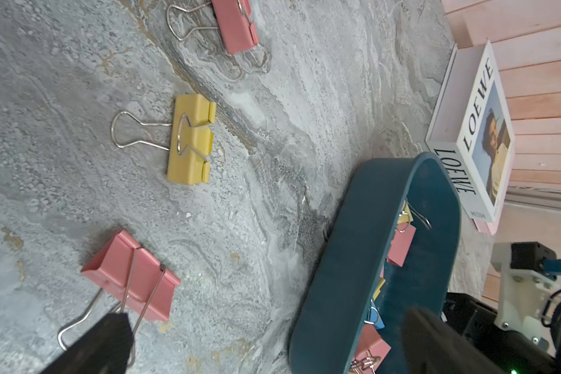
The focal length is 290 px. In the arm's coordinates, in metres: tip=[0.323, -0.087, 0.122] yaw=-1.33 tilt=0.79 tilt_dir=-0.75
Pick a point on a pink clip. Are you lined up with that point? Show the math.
Pink clip: at (106, 270)
Where the gripper would land if it went straight down: (152, 235)
Gap right in the picture ~ -0.028 m
Gap up in the picture ~ -0.006 m
Picture right, in the arm's axes = (cos(yaw), sin(yaw)) = (cos(-1.33), sin(-1.33)) = (0.238, -0.971)
Picture up, in the arm's axes = (-sin(yaw), cos(yaw)) = (0.971, 0.238)
Move = gap right * picture right + gap up * picture up = -0.028 * (0.238, -0.971) + (-0.006) * (0.971, 0.238) = (-0.012, 0.026) m
Goal = tip + move = (0.323, -0.087) + (-0.012, 0.026) = (0.311, -0.061) m
Length of the move = sqrt((-0.012)**2 + 0.026**2) = 0.029 m
Lined up (within 0.02 m)? 0.029 >= 0.02, so no
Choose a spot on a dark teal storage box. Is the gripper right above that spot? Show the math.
Dark teal storage box: at (386, 180)
Where the gripper would land if it went straight down: (152, 235)
Gap right in the picture ~ 0.187 m
Gap up in the picture ~ 0.020 m
Picture right, in the arm's axes = (cos(yaw), sin(yaw)) = (cos(-1.33), sin(-1.33)) = (0.238, -0.971)
Picture up, in the arm's axes = (-sin(yaw), cos(yaw)) = (0.971, 0.238)
Move = gap right * picture right + gap up * picture up = 0.187 * (0.238, -0.971) + 0.020 * (0.971, 0.238) = (0.064, -0.177) m
Goal = tip + move = (0.323, -0.087) + (0.064, -0.177) = (0.387, -0.264) m
Length of the move = sqrt(0.064**2 + (-0.177)**2) = 0.188 m
Lined up (within 0.02 m)? 0.188 >= 0.02, so no
